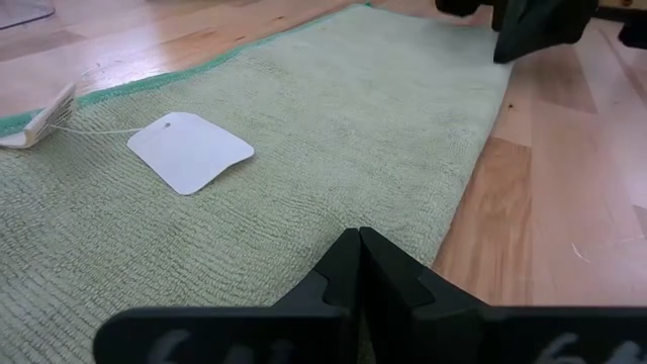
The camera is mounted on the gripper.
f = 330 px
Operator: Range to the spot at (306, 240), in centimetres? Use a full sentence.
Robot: In camera coordinates, the spot at (306, 240) has a depth of 11.1 cm.
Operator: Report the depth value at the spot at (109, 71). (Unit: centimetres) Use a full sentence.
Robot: The spot at (109, 71) lies at roughly 20.2 cm from the camera.
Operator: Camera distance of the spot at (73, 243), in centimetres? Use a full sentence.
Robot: The depth of the spot at (73, 243) is 10.2 cm.
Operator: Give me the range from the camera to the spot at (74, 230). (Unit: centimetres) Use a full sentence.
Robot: Along the camera's viewing axis, the spot at (74, 230) is 10.6 cm out.
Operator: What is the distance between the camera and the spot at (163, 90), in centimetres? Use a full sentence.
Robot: The range from the camera to the spot at (163, 90) is 18.3 cm.
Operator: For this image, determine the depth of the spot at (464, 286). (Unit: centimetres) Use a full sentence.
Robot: The spot at (464, 286) sits 11.0 cm from the camera.
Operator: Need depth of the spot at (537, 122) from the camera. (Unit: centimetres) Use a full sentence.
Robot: The spot at (537, 122) is at a depth of 20.5 cm.
